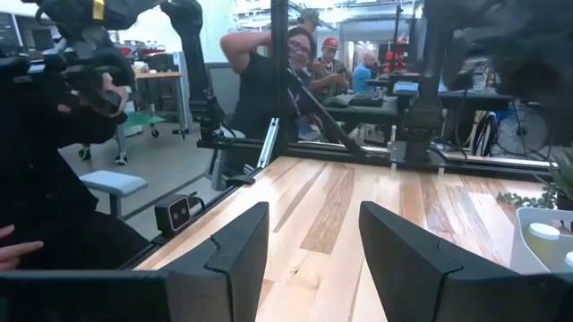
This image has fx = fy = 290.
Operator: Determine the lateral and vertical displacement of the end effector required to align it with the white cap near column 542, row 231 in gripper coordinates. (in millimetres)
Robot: 271 millimeters right / 127 millimeters down
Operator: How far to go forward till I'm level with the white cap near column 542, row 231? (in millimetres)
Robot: 177 millimeters
